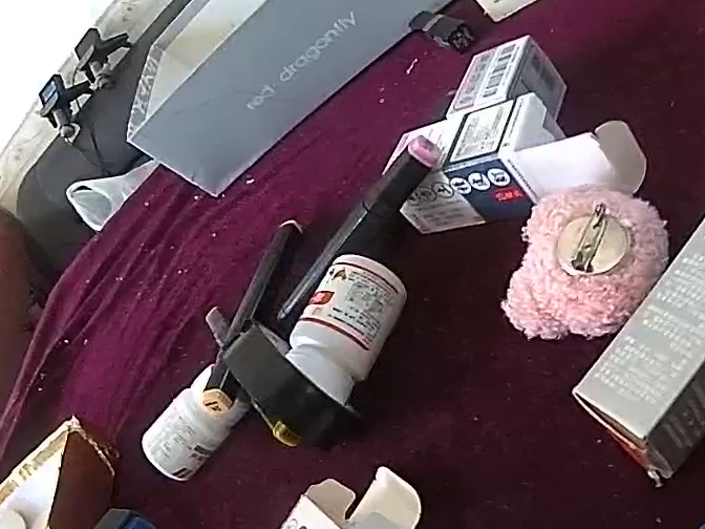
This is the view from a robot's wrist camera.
For a two-finger grasp, how wide is the white bottle at pixel (340, 335)? [centimeters] Roughly is fine. Answer in JSON.
Answer: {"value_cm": 3}
Estimate, in the real 3D scene, the distance from the pink puff at pixel (550, 302) to the white bottle at pixel (340, 335). [centimeters] Roughly is fine. Answer in JSON.
Answer: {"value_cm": 9}
For this image, determine the depth of the white bottle at pixel (340, 335). [centimeters] Roughly is fine. Answer in JSON.
Answer: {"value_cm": 25}
What's the depth to the pink puff? [centimeters] Roughly is fine. Answer in JSON.
Answer: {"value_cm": 20}
